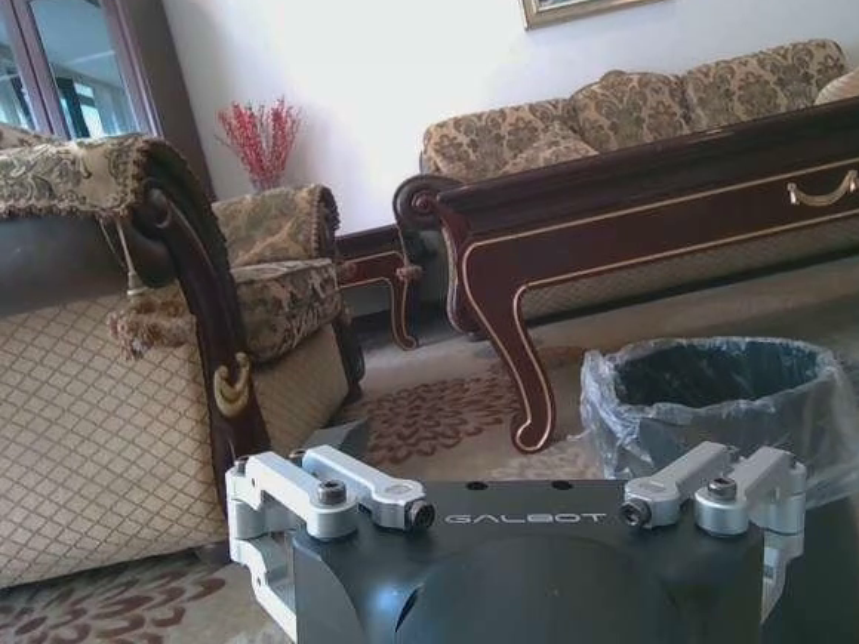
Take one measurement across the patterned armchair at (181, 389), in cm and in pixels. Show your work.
Real span ≈ 58.3 cm
Edge pixels: (181, 159), (181, 548)
Apparent span = 548 − 159 = 389 px
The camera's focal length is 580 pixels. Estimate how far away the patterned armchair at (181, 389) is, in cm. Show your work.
Depth = focal length × real span / apparent span = 580 × 58.3 / 389 = 86.9 cm
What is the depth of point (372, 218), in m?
3.038
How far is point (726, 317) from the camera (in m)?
1.758
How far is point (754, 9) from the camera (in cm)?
293.8
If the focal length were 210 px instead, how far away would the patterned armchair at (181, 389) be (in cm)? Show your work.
Depth = focal length × real span / apparent span = 210 × 58.3 / 389 = 31.5 cm
